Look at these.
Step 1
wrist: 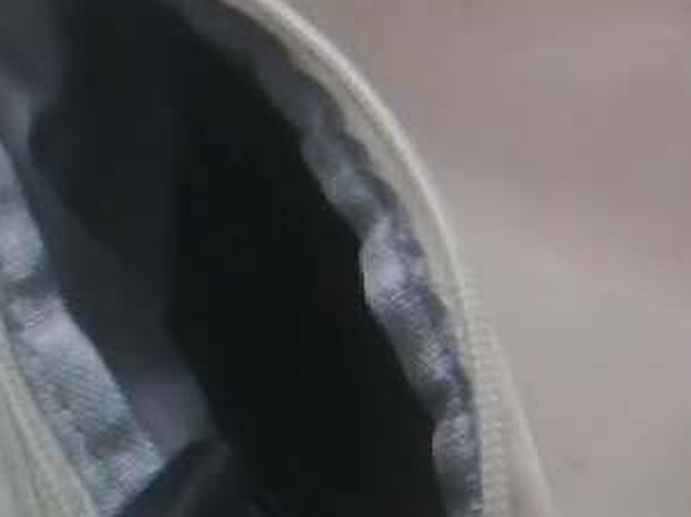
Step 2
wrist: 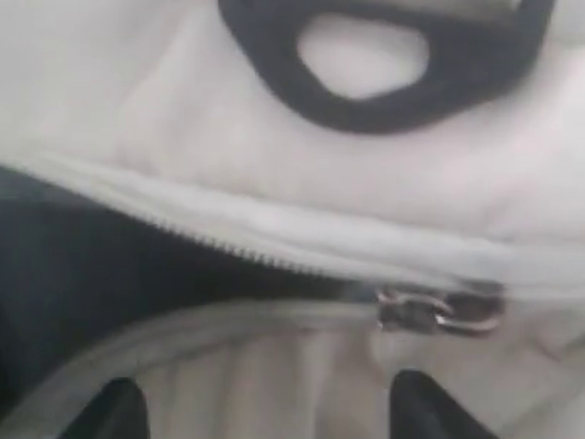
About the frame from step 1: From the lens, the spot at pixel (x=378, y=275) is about 141 mm away.
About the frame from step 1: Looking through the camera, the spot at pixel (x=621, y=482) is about 284 mm away.
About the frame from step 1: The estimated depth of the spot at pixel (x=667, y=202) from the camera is 310 mm.
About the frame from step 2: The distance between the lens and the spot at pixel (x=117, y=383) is 114 mm.
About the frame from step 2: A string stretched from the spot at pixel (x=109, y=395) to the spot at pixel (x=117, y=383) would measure 5 mm.
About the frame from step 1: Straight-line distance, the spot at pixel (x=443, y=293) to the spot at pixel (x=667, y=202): 194 mm.
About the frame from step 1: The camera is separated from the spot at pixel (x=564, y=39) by 284 mm.
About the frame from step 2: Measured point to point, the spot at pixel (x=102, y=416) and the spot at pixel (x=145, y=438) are 14 mm apart.
